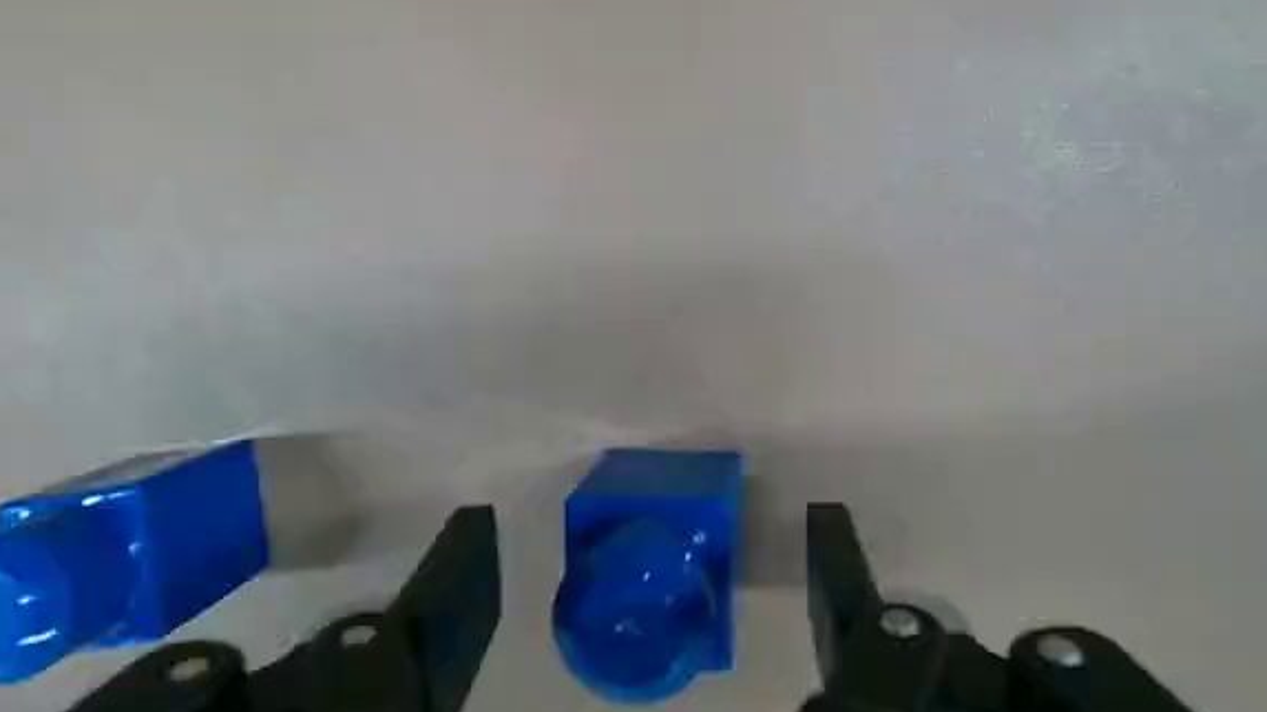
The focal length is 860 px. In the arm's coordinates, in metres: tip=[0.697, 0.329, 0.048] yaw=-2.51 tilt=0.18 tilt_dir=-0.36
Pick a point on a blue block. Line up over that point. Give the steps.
Blue block: pixel (644, 604)
Going straight down, the gripper lands at: (656, 531)
Gap right in the image ≈ 0.000 m
Gap up in the image ≈ -0.009 m
Image right, in the arm's axes = (cos(yaw), sin(yaw)) = (cos(-2.51), sin(-2.51)) = (-0.807, -0.590)
Image up, in the arm's axes = (-sin(yaw), cos(yaw)) = (0.590, -0.807)
Move = gap right * image right + gap up * image up = 0.000 * (-0.807, -0.590) + (-0.009) * (0.590, -0.807) = (-0.005, 0.007) m
Goal = tip + move = (0.697, 0.329) + (-0.005, 0.007) = (0.692, 0.336) m
Length of the move = sqrt((-0.005)^2 + 0.007^2) = 0.009 m
Already lined up (within 0.02 m)? 0.009 < 0.02, so yes
